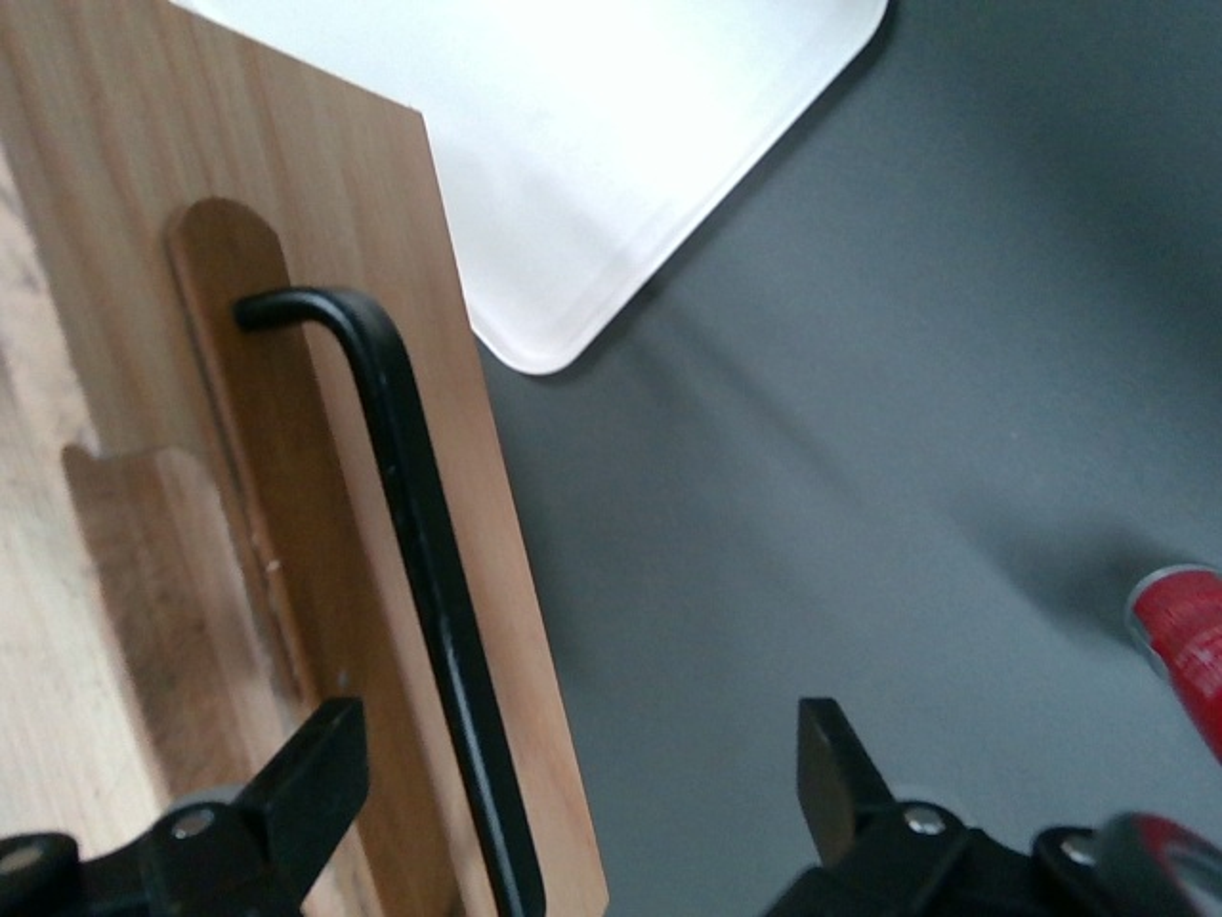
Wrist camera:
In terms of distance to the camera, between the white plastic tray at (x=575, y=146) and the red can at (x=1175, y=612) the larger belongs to the white plastic tray.
